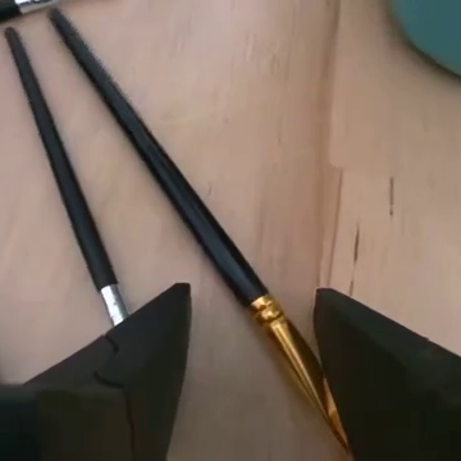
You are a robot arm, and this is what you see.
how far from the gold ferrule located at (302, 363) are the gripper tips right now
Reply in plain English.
18mm.
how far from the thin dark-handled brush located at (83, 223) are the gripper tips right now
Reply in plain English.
52mm.
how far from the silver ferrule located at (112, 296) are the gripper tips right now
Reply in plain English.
38mm.
